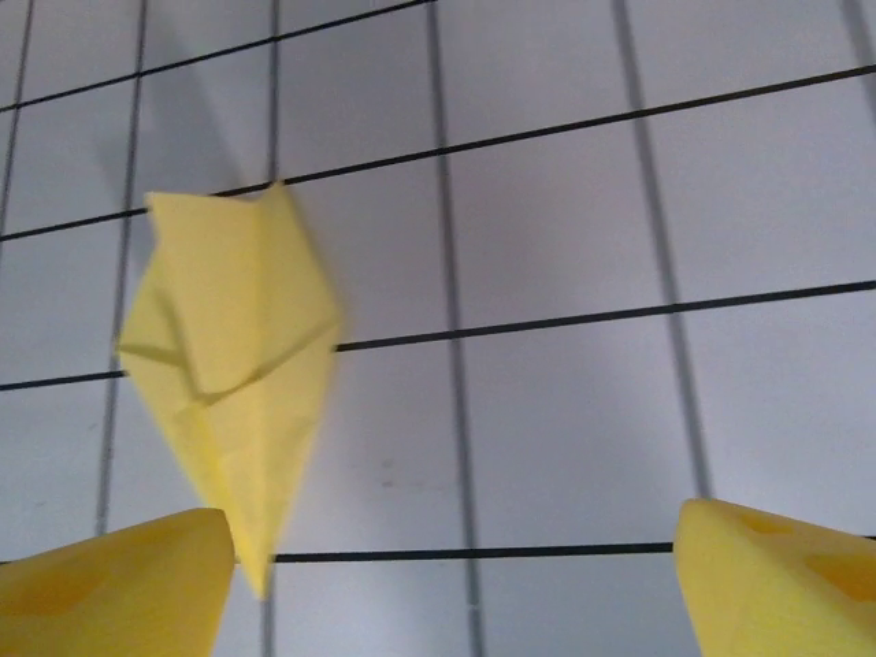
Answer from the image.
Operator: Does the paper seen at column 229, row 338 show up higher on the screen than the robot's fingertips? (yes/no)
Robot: Yes.
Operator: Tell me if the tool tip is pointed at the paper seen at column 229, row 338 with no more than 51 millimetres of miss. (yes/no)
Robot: No.
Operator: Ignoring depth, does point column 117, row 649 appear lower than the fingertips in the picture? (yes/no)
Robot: Yes.
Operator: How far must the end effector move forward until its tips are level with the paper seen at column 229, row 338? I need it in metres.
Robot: 0.172 metres.
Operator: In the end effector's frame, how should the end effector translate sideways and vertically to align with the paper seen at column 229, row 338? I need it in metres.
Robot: 0.107 metres to the left, 0.050 metres down.
